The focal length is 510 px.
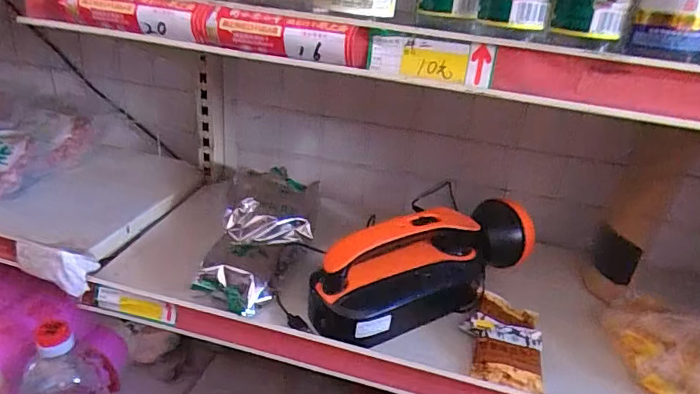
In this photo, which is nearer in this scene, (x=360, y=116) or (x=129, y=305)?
(x=129, y=305)

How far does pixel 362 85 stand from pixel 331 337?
311 mm

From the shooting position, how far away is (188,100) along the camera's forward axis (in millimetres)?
745

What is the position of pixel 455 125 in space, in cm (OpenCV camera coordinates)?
(13.9, -9.4, 67.1)

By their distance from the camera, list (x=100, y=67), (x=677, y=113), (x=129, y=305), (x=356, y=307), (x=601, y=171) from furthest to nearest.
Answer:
(x=100, y=67) > (x=601, y=171) > (x=129, y=305) > (x=356, y=307) > (x=677, y=113)

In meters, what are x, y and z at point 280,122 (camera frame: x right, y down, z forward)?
(-0.105, -0.113, 0.773)

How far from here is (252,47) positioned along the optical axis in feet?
1.21

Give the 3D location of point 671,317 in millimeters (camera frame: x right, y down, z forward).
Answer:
(319, 120, 505)

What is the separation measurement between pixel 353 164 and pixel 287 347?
34.2 cm

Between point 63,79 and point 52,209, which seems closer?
point 52,209

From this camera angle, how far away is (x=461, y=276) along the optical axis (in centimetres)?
56.7

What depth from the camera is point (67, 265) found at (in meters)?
0.54

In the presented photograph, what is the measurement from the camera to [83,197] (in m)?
0.69

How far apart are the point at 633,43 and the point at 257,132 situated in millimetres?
563

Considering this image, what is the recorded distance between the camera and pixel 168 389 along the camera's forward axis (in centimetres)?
86.5

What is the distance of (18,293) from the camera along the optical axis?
680 mm

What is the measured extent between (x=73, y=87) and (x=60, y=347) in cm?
47.1

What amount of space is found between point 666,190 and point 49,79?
94.2 cm

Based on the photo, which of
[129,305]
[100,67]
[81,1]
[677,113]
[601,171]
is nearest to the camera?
[677,113]

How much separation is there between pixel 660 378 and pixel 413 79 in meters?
0.38

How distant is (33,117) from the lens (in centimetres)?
69.4

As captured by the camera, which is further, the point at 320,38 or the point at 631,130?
the point at 631,130

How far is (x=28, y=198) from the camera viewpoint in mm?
665
